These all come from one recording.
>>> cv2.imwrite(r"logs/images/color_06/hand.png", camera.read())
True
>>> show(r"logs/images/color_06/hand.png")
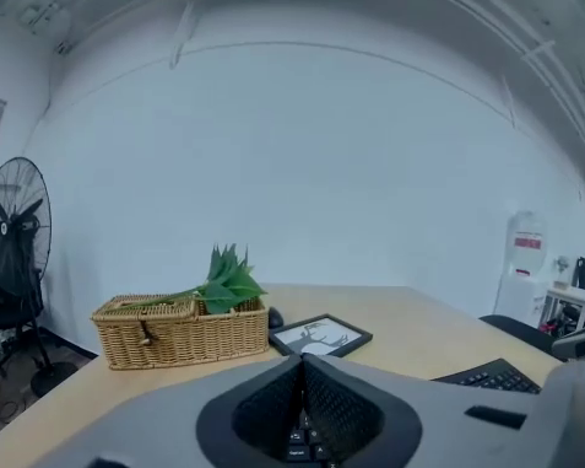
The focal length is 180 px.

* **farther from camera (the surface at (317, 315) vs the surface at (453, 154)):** surface at (453, 154)
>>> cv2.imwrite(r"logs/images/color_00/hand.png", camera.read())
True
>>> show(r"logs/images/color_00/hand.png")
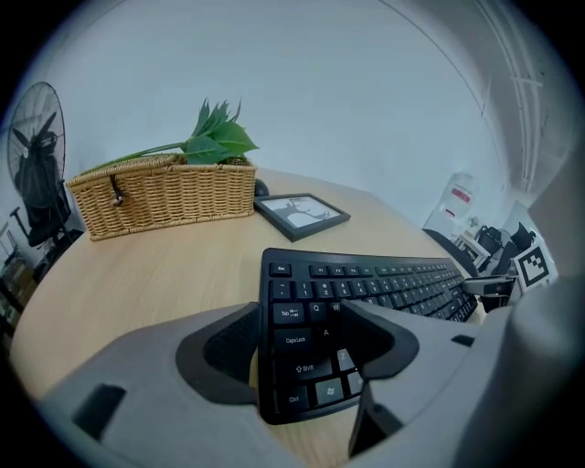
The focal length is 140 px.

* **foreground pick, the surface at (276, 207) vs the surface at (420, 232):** surface at (276, 207)
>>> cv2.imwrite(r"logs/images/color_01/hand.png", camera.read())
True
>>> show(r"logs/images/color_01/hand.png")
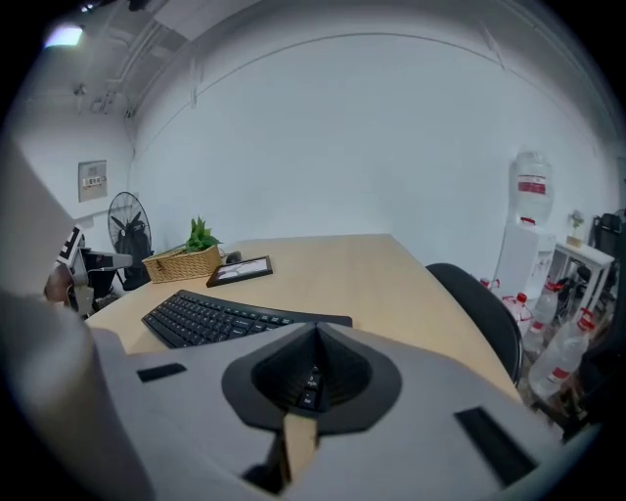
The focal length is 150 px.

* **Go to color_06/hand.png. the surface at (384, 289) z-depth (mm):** 795
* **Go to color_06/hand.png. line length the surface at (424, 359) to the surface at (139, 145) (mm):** 1458
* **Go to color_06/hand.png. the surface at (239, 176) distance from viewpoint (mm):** 841
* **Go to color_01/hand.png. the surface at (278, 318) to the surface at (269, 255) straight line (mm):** 451
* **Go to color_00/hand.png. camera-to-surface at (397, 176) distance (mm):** 784
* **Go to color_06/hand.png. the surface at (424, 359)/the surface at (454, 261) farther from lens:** surface at (454, 261)
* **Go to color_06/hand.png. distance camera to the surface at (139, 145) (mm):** 829
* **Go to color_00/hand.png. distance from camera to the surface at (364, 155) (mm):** 691
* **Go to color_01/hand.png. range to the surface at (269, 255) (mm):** 598
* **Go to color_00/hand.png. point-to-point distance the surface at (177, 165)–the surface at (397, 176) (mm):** 1113
